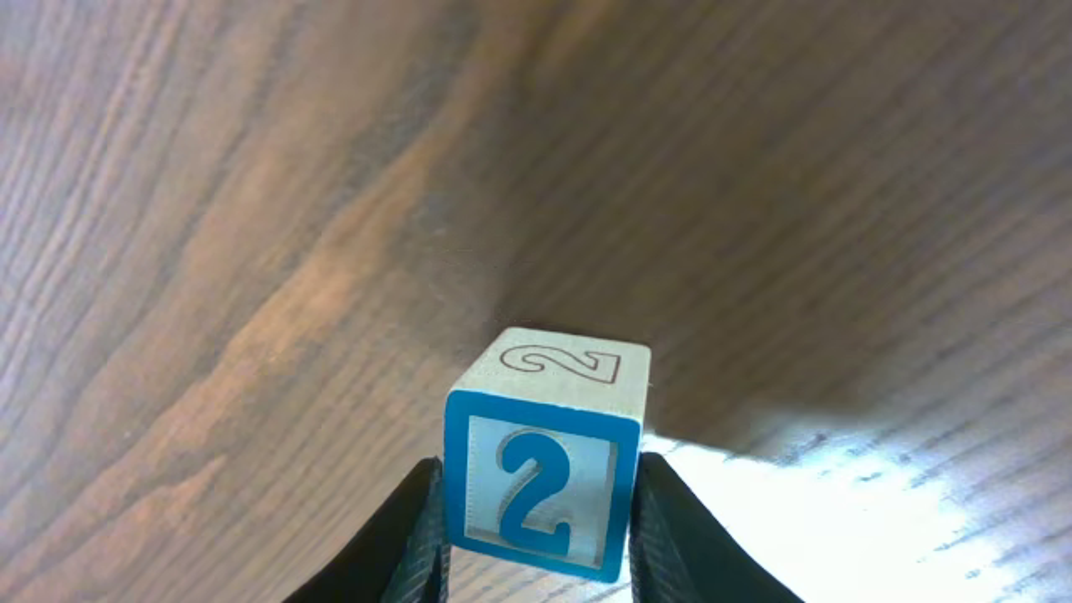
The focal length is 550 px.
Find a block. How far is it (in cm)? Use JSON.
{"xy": [545, 402], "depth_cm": 7.8}
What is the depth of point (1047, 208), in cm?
7.7
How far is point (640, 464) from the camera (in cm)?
8.3
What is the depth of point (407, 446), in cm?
13.1
